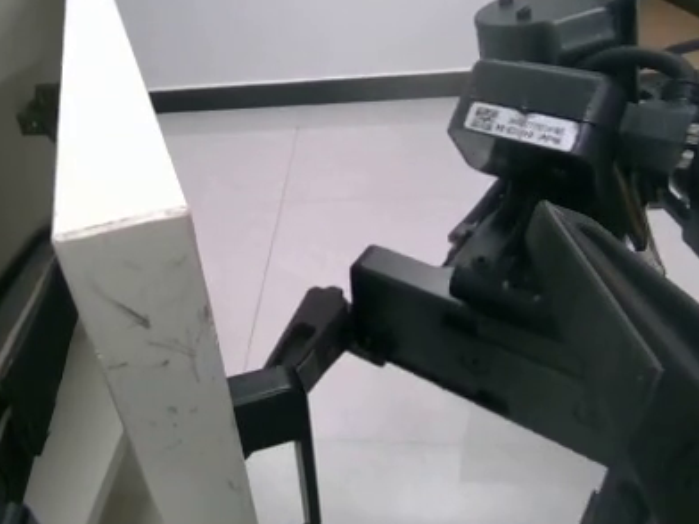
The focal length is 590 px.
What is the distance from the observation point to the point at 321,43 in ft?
5.78

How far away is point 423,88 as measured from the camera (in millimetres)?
1883

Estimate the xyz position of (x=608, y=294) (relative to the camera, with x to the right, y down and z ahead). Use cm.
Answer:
(4.1, 0.5, 9.9)

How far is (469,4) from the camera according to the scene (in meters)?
1.76

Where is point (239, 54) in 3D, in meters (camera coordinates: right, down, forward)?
(-0.335, -0.633, 1.734)

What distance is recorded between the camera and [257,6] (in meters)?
1.69

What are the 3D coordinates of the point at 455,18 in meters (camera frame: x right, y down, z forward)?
(0.315, -0.739, 1.805)

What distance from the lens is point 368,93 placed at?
1844mm

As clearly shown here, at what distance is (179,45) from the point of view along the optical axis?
1644 mm

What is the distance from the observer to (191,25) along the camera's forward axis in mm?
1635

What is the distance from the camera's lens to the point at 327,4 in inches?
67.75

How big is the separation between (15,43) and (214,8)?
1464 mm

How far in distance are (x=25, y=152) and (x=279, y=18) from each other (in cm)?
144.9

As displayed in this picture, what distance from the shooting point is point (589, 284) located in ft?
0.34
